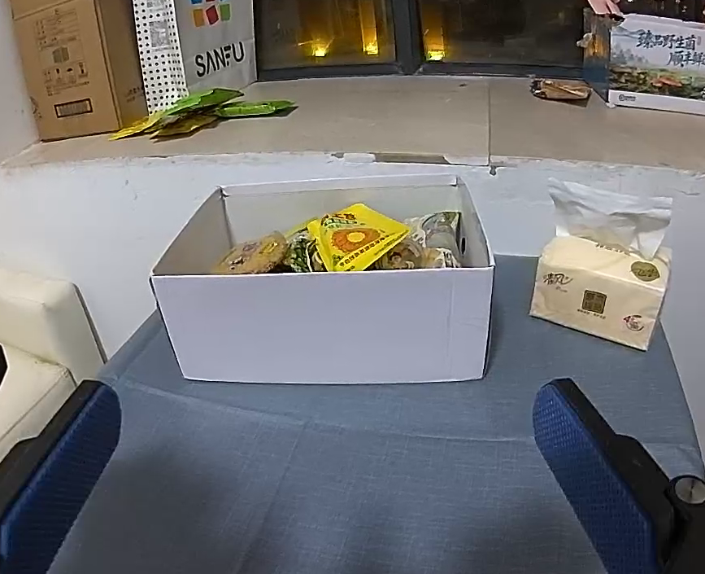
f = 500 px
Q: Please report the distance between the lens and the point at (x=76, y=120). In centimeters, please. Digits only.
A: 83.9
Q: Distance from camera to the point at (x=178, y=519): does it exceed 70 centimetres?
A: no
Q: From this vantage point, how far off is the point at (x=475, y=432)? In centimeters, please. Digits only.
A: 38.9
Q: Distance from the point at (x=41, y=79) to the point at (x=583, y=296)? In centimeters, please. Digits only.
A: 100.6
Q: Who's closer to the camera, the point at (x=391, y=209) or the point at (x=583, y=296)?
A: point at (x=583, y=296)
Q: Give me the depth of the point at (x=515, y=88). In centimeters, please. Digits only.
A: 85.6
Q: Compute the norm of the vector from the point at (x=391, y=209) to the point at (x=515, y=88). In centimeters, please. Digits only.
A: 48.6
